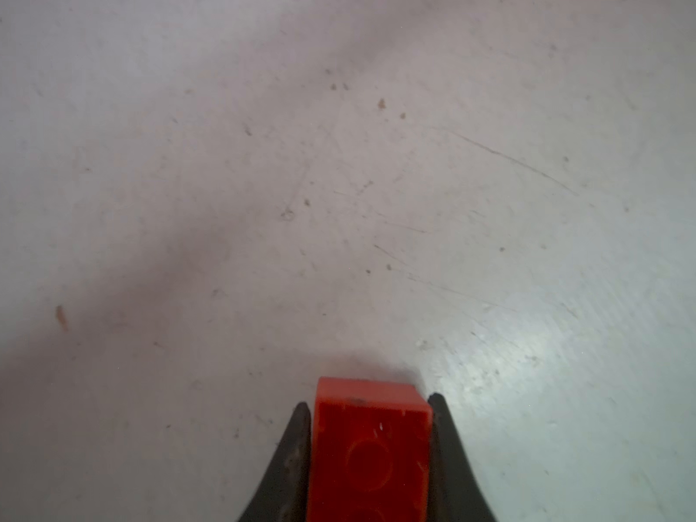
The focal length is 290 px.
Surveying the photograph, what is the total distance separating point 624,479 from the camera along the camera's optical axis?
0.10 meters

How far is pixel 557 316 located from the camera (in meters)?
0.11

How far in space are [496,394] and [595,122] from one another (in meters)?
0.10

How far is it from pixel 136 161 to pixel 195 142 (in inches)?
0.98

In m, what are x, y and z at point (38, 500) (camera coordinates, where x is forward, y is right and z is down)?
(0.102, -0.112, 0.080)

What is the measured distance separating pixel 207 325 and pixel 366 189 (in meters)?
0.08

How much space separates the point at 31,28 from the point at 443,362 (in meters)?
0.21

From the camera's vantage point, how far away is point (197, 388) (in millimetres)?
105

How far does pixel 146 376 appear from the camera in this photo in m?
0.11

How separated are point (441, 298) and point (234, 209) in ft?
0.28

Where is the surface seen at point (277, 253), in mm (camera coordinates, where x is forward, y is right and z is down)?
(110, -27, -3)

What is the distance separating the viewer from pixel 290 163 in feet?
0.37

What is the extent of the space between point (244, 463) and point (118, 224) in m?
0.10

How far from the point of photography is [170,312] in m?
0.11

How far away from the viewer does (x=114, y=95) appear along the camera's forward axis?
11.6 centimetres

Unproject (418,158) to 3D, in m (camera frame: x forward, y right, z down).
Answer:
(0.112, 0.026, -0.037)

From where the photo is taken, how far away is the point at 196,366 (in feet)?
0.35

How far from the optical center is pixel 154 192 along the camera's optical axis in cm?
11.3
